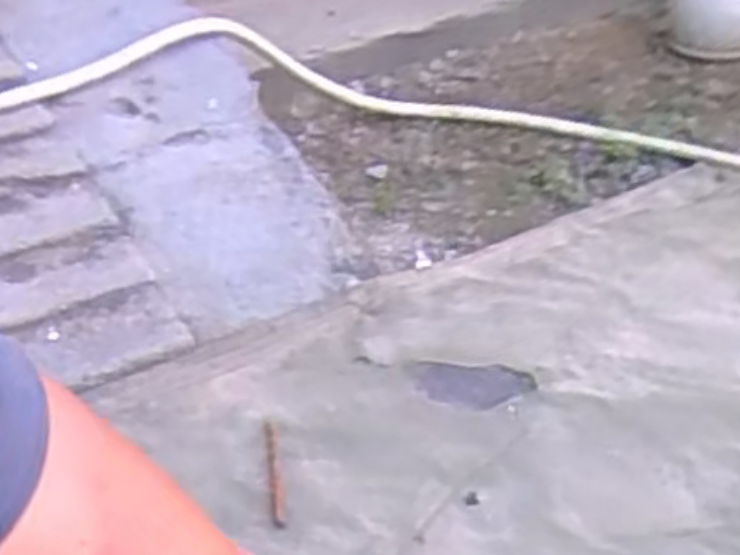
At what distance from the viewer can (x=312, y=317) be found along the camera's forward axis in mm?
1248

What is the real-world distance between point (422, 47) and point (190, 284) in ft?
1.91

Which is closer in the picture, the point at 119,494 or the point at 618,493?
the point at 119,494

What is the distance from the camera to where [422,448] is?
107.9 centimetres

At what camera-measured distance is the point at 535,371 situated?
116.3 cm

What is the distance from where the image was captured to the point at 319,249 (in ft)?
4.32

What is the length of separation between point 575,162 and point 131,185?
1.859 ft

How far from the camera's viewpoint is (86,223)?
50.80 inches

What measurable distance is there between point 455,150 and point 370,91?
19.3 centimetres

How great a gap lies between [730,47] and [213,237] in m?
0.80

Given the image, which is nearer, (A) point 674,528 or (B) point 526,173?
(A) point 674,528

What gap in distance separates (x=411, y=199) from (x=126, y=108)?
0.40 meters

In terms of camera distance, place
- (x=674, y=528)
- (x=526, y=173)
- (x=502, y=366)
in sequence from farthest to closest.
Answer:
(x=526, y=173) → (x=502, y=366) → (x=674, y=528)

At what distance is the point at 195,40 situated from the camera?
1.49 meters

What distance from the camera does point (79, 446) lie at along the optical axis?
0.24 metres

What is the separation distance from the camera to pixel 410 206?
4.812ft

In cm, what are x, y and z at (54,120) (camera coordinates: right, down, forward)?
(-40.1, -20.1, 138.5)

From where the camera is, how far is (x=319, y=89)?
1.67 metres

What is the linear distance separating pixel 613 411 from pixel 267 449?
34.7 cm

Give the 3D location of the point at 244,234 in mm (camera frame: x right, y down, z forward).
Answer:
(-150, -52, 1314)

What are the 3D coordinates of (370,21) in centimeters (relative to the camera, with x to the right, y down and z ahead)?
(-0.4, -40.9, 182.0)

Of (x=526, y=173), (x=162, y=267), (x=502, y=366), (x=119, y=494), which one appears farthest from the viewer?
(x=526, y=173)
